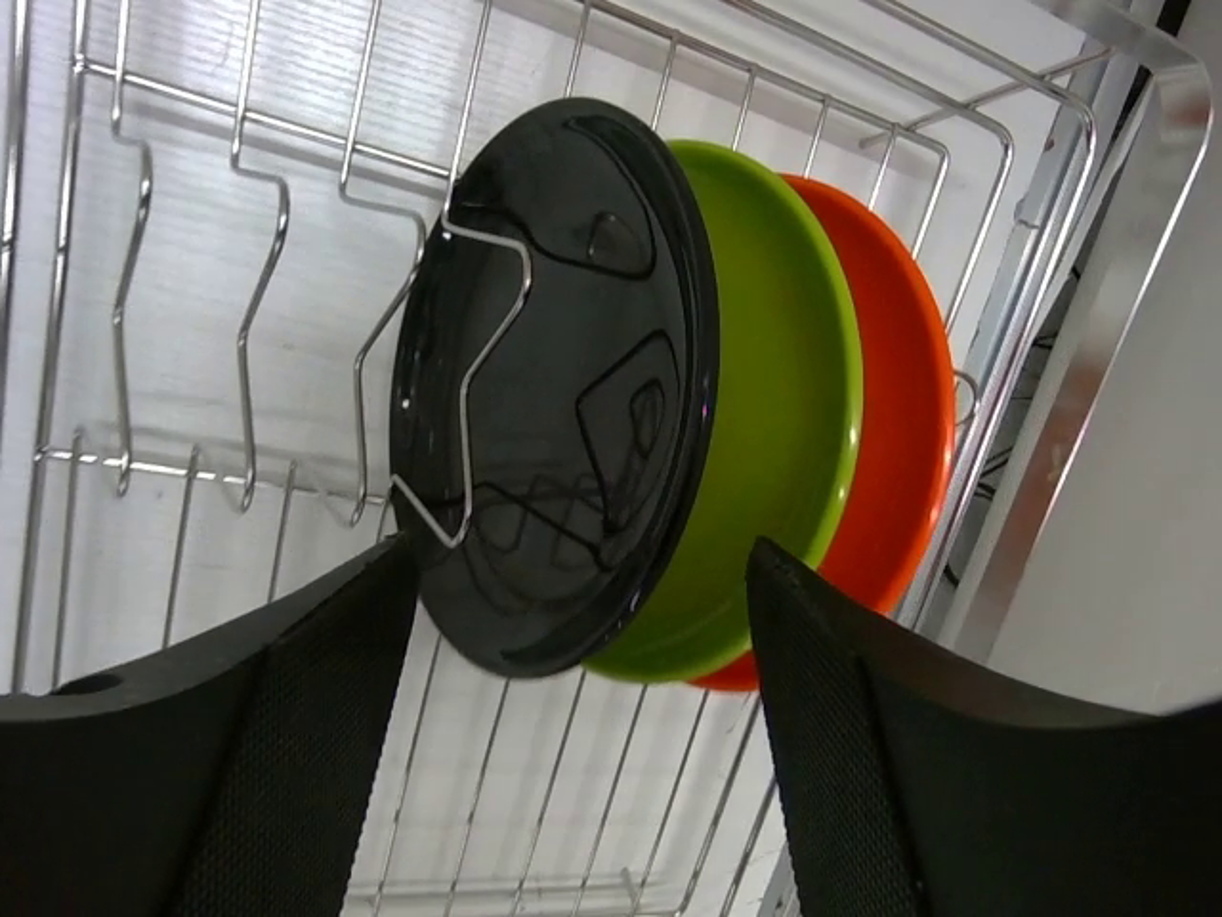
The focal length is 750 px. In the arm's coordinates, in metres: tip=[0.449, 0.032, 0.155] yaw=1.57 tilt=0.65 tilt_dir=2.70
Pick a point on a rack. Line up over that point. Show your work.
Rack: at (575, 793)
Where the gripper would land: (534, 486)
Offset right in the image ≈ 0.037 m
Offset up in the image ≈ -0.192 m
Image right, in the arm's axes = (cos(yaw), sin(yaw)) = (cos(1.57), sin(1.57)) = (0.001, 1.000)
Image up, in the arm's axes = (-sin(yaw), cos(yaw)) = (-1.000, 0.001)
Move = offset right * image right + offset up * image up = 0.037 * (0.001, 1.000) + (-0.192) * (-1.000, 0.001) = (0.192, 0.037) m
Target = tip + move = (0.449, 0.032) + (0.192, 0.037) = (0.641, 0.069) m
Length of the move = sqrt(0.192^2 + 0.037^2) = 0.196 m
Lined up to begin with (within 0.02 m)? 0.196 >= 0.02, so no
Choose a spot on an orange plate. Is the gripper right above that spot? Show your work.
Orange plate: at (898, 495)
Where the gripper would land: (534, 486)
Offset right in the image ≈ 0.077 m
Offset up in the image ≈ 0.003 m
Image right, in the arm's axes = (cos(yaw), sin(yaw)) = (cos(1.57), sin(1.57)) = (0.001, 1.000)
Image up, in the arm's axes = (-sin(yaw), cos(yaw)) = (-1.000, 0.001)
Move = offset right * image right + offset up * image up = 0.077 * (0.001, 1.000) + 0.003 * (-1.000, 0.001) = (-0.003, 0.077) m
Target = tip + move = (0.449, 0.032) + (-0.003, 0.077) = (0.446, 0.109) m
Length of the move = sqrt((-0.003)^2 + 0.077^2) = 0.077 m
Lined up (within 0.02 m)? 0.077 >= 0.02, so no
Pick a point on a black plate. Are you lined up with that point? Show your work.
Black plate: at (592, 400)
Where the gripper would land: (534, 486)
Offset right in the image ≈ 0.012 m
Offset up in the image ≈ 0.024 m
Image right, in the arm's axes = (cos(yaw), sin(yaw)) = (cos(1.57), sin(1.57)) = (0.001, 1.000)
Image up, in the arm's axes = (-sin(yaw), cos(yaw)) = (-1.000, 0.001)
Move = offset right * image right + offset up * image up = 0.012 * (0.001, 1.000) + 0.024 * (-1.000, 0.001) = (-0.024, 0.012) m
Target = tip + move = (0.449, 0.032) + (-0.024, 0.012) = (0.425, 0.044) m
Length of the move = sqrt((-0.024)^2 + 0.012^2) = 0.027 m
Lined up (within 0.02 m)? 0.027 >= 0.02, so no
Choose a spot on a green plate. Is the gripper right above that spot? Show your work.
Green plate: at (787, 419)
Where the gripper would land: (534, 486)
Offset right in the image ≈ 0.054 m
Offset up in the image ≈ 0.020 m
Image right, in the arm's axes = (cos(yaw), sin(yaw)) = (cos(1.57), sin(1.57)) = (0.001, 1.000)
Image up, in the arm's axes = (-sin(yaw), cos(yaw)) = (-1.000, 0.001)
Move = offset right * image right + offset up * image up = 0.054 * (0.001, 1.000) + 0.020 * (-1.000, 0.001) = (-0.020, 0.054) m
Target = tip + move = (0.449, 0.032) + (-0.020, 0.054) = (0.429, 0.086) m
Length of the move = sqrt((-0.020)^2 + 0.054^2) = 0.058 m
Lined up (within 0.02 m)? 0.058 >= 0.02, so no
